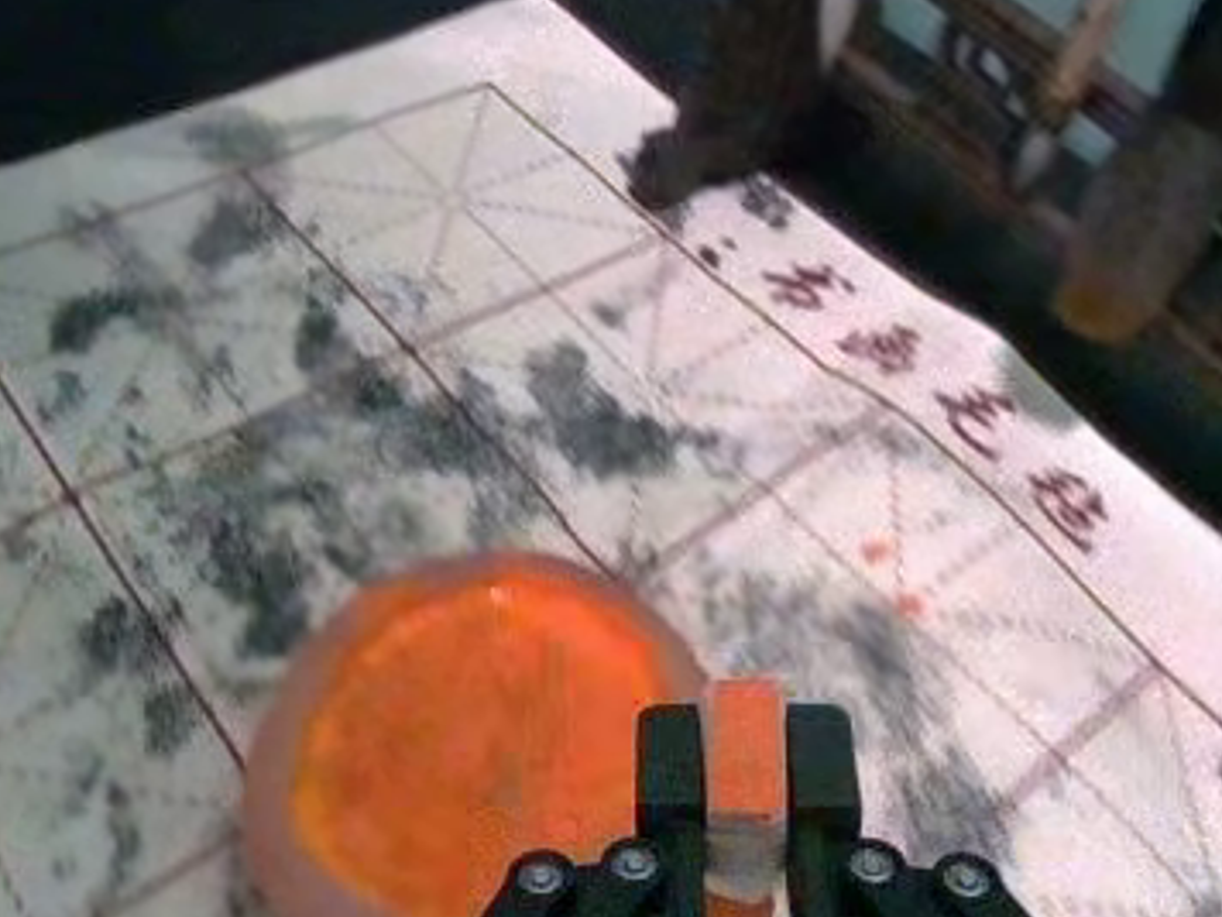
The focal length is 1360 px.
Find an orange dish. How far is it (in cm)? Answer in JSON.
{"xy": [447, 733], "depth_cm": 29.5}
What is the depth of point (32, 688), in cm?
30.5
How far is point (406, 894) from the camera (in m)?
0.266
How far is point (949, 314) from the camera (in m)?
0.429
